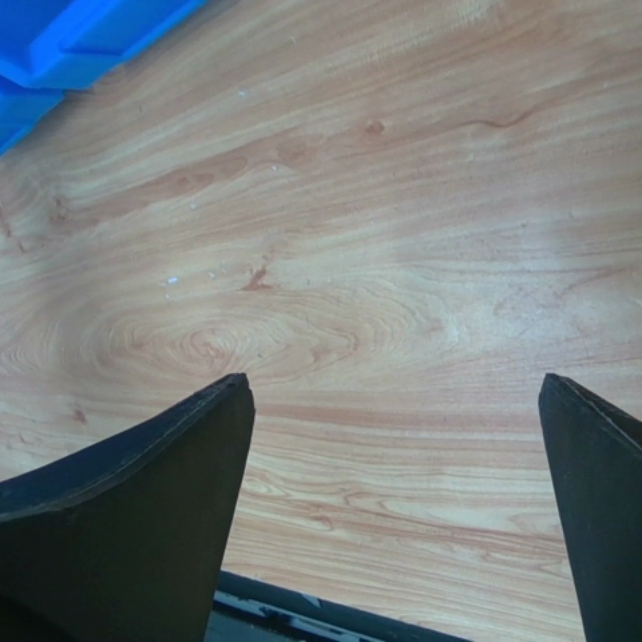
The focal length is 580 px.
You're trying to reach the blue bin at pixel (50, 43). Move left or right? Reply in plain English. The lateral correction needed for the blue bin at pixel (50, 43) is to the left.
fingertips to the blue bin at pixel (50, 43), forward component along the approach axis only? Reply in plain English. Ignoring sideways offset, the blue bin at pixel (50, 43) is ahead of the fingertips along the gripper's pointing direction by 188 mm.
